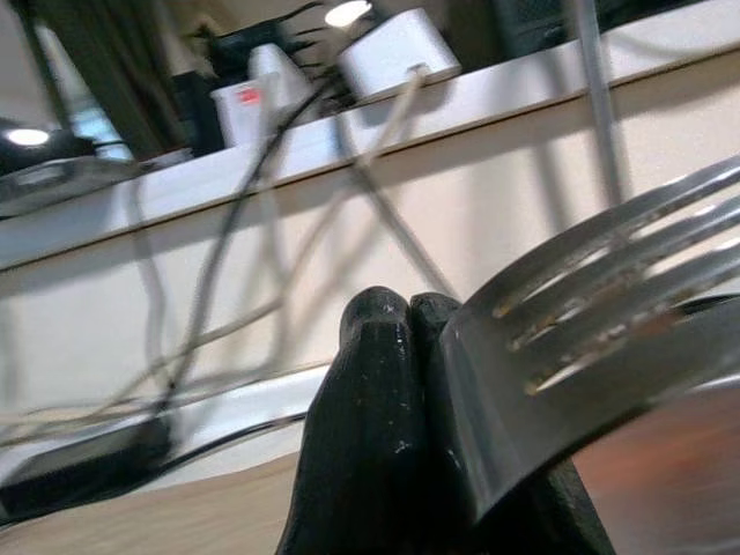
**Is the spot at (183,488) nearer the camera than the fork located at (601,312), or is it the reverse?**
The fork located at (601,312).

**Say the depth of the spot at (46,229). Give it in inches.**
15.6 inches.

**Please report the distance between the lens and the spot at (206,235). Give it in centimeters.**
40.5 centimeters.

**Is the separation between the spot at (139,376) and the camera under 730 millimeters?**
Yes.

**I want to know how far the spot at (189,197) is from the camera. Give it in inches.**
14.8 inches.

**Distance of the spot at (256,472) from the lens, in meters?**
0.332 meters.

